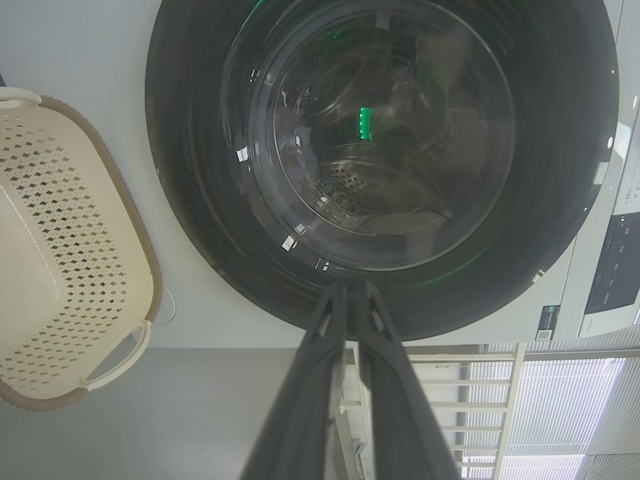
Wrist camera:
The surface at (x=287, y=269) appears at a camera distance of 44.6 centimetres.
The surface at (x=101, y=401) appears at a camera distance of 57.8 centimetres.
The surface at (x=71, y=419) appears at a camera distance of 51.7 centimetres.
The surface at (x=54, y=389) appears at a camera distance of 35.5 centimetres.
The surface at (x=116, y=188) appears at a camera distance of 46.6 centimetres.
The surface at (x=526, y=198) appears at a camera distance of 36.0 centimetres.
